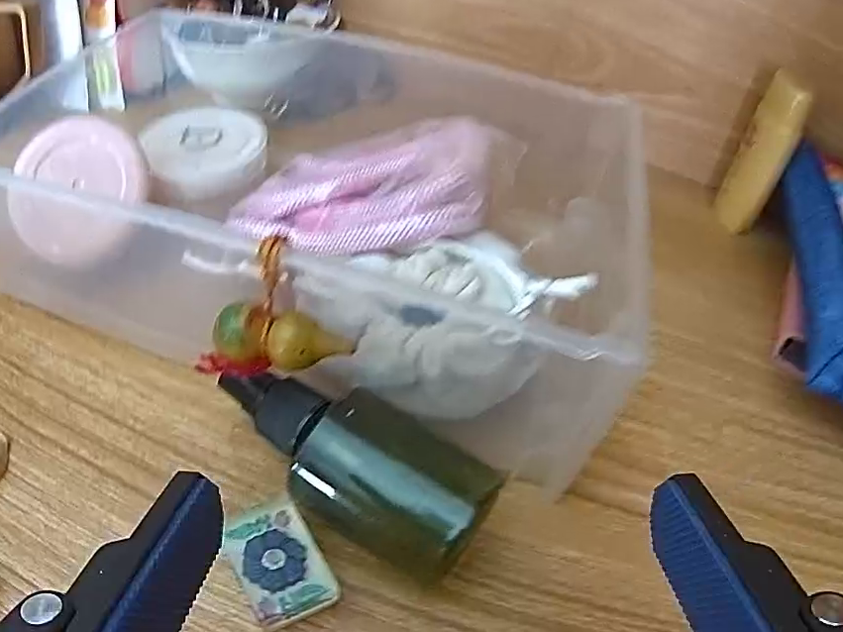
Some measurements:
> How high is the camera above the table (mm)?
The camera is 183 millimeters above the table.
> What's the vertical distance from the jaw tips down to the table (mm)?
The fingertips are 65 millimeters off the table.
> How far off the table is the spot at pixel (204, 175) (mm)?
Measured up from the table, the spot at pixel (204, 175) is at 31 millimeters.
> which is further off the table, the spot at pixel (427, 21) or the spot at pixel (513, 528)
The one that's higher is the spot at pixel (427, 21).
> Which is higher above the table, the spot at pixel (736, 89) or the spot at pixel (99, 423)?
The one that's higher is the spot at pixel (736, 89).
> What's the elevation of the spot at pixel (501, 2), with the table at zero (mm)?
Measured up from the table, the spot at pixel (501, 2) is at 78 millimeters.
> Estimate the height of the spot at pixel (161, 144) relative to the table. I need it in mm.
Measured up from the table, the spot at pixel (161, 144) is at 32 millimeters.
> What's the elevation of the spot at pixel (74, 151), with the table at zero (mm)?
The spot at pixel (74, 151) is 56 millimeters above the table.
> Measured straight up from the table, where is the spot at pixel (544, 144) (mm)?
The spot at pixel (544, 144) is 45 millimeters above the table.
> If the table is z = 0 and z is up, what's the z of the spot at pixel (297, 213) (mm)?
The spot at pixel (297, 213) is 37 millimeters above the table.
